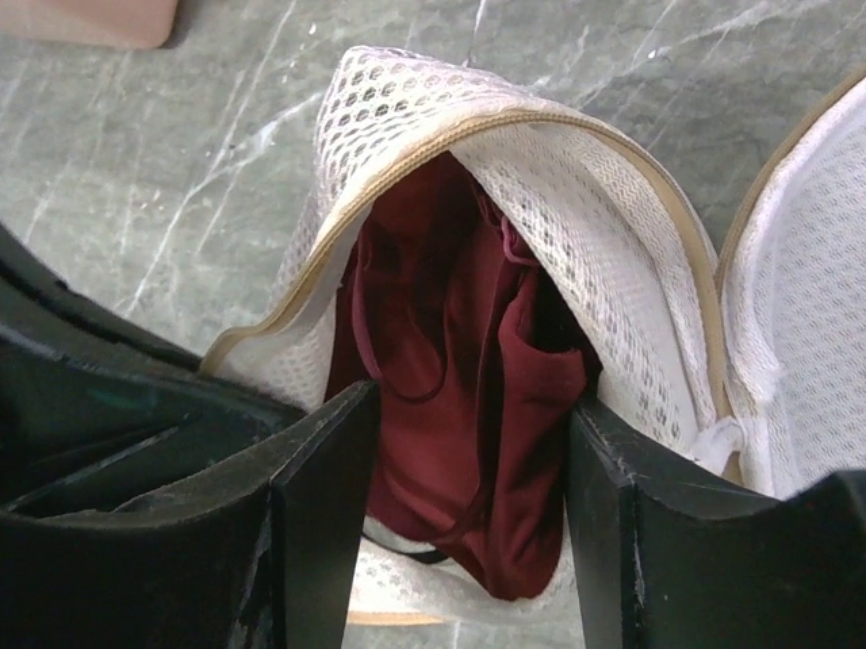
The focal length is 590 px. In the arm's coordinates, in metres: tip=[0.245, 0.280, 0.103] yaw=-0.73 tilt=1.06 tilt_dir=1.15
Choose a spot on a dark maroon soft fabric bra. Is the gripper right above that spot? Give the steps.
Dark maroon soft fabric bra: pixel (458, 330)
Spot straight below the gripper: (469, 395)
Error right in the picture ≈ -0.003 m
Error up in the picture ≈ 0.017 m
Picture right, in the arm's axes = (cos(yaw), sin(yaw)) = (cos(-0.73), sin(-0.73)) = (0.745, -0.667)
Picture up, in the arm's axes = (-sin(yaw), cos(yaw)) = (0.667, 0.745)
Move = error right × picture right + error up × picture up = -0.003 × (0.745, -0.667) + 0.017 × (0.667, 0.745) = (0.009, 0.015) m
Target = tip + move = (0.245, 0.280) + (0.009, 0.015) = (0.254, 0.295) m
Length of the move = √(0.009² + 0.015²) = 0.017 m
Lined up (within 0.02 m)? 0.017 < 0.02, so yes
